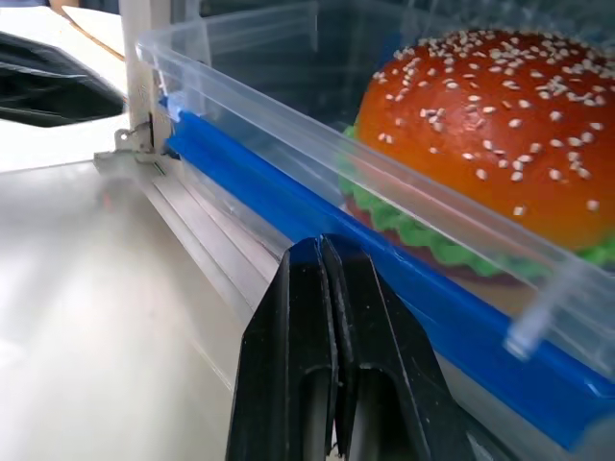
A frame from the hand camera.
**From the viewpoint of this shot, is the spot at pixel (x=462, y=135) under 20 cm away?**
Yes

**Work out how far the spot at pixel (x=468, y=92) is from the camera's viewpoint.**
About 10.4 cm

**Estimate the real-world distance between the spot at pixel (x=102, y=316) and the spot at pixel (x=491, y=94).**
About 17.9 cm

